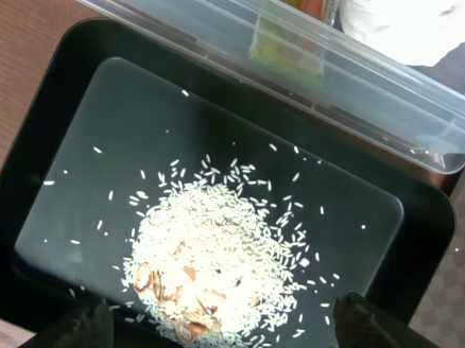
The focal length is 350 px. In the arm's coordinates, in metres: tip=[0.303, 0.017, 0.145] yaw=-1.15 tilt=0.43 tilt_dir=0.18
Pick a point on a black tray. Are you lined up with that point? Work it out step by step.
Black tray: at (20, 271)
Going straight down, the gripper lands at: (196, 230)
Offset right in the image ≈ -0.121 m
Offset up in the image ≈ -0.029 m
Image right, in the arm's axes = (cos(yaw), sin(yaw)) = (cos(-1.15), sin(-1.15)) = (0.408, -0.913)
Image up, in the arm's axes = (-sin(yaw), cos(yaw)) = (0.913, 0.408)
Move = offset right * image right + offset up * image up = -0.121 * (0.408, -0.913) + (-0.029) * (0.913, 0.408) = (-0.076, 0.099) m
Target = tip + move = (0.303, 0.017) + (-0.076, 0.099) = (0.227, 0.116) m
Length of the move = sqrt((-0.076)^2 + 0.099^2) = 0.125 m
Lined up (within 0.02 m)? 0.125 >= 0.02, so no
